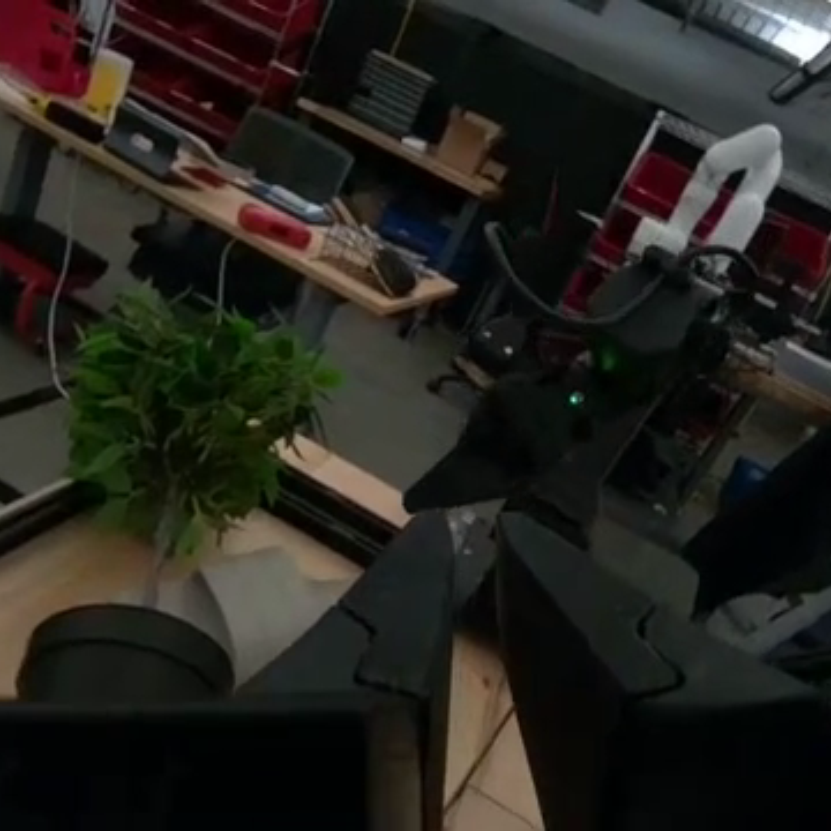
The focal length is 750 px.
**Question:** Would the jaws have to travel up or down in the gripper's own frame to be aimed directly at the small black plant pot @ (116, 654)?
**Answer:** It's down in the gripper's frame.

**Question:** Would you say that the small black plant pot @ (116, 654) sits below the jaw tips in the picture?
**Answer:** Yes.

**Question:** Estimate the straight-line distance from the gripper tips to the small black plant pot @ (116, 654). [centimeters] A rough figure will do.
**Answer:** I estimate 34cm.

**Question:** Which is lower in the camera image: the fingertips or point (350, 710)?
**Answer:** In the camera image, point (350, 710) appears lower than the fingertips.

